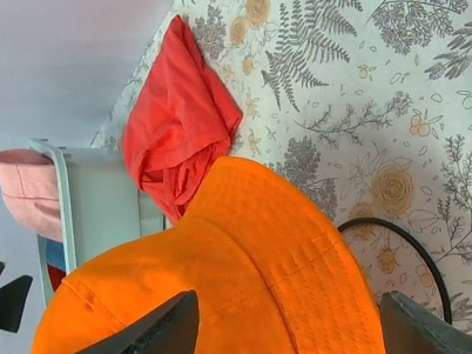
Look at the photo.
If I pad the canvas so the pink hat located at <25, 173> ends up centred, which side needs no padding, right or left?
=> right
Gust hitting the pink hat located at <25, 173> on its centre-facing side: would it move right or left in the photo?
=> left
